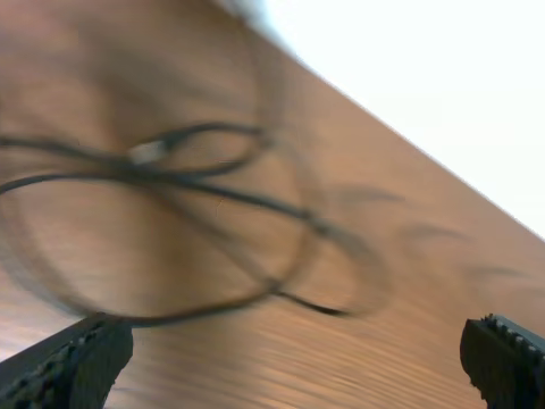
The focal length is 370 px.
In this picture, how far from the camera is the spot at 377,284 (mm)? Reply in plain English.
From where the picture was taken, the spot at 377,284 is about 356 mm away.
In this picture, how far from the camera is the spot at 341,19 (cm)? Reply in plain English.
Relative to the camera, the spot at 341,19 sits at a depth of 28.0 cm.
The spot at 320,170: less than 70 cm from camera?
yes
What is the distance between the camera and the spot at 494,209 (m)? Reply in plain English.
The distance from the camera to the spot at 494,209 is 0.442 m.
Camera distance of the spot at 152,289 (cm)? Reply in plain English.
The camera sees the spot at 152,289 at a depth of 27.0 cm.
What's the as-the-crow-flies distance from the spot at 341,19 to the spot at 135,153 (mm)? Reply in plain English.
A straight line from the spot at 341,19 to the spot at 135,153 would be 184 mm long.
